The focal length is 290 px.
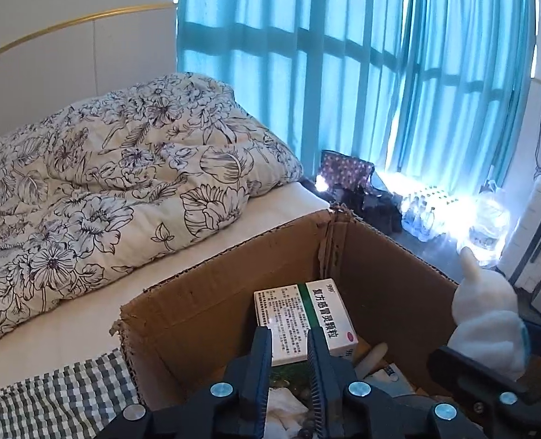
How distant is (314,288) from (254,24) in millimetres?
1356

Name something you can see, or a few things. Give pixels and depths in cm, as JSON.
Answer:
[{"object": "cardboard box", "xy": [224, 303], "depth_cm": 24.0}]

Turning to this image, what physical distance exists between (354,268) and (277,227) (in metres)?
0.096

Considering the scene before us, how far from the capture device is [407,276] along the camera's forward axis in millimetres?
225

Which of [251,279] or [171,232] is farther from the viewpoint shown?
[171,232]

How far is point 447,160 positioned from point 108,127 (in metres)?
2.033

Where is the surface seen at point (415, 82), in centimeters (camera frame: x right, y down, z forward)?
(104.5, -107.8, 177.3)

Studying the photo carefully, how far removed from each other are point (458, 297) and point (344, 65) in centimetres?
181.9

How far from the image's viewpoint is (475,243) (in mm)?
1288

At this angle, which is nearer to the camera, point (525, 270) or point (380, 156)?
point (525, 270)

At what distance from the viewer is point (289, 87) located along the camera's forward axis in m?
1.428

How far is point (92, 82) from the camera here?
2.779 ft

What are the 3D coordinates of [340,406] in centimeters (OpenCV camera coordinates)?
(1.9, 5.2, 6.6)

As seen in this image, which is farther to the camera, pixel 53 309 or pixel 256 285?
pixel 53 309

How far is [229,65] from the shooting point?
1.211 m

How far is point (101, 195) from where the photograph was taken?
44.9cm

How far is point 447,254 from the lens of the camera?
1.455m

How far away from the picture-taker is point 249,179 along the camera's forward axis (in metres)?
0.497
